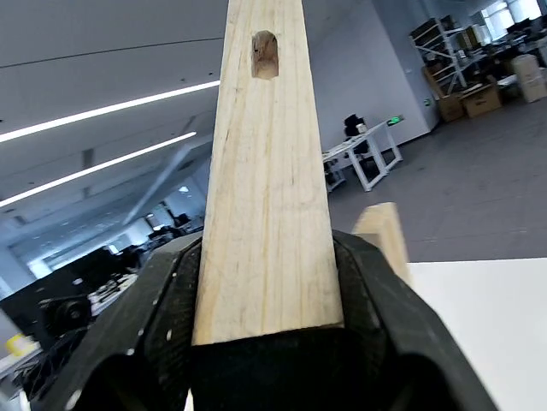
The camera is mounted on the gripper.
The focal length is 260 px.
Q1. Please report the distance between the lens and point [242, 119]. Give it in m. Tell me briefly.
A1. Estimated at 0.098 meters.

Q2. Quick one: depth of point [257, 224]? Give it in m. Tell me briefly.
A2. 0.081 meters or so.

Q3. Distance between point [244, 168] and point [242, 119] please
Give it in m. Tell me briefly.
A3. Around 0.022 meters, point to point.

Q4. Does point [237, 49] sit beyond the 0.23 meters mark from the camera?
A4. Nope

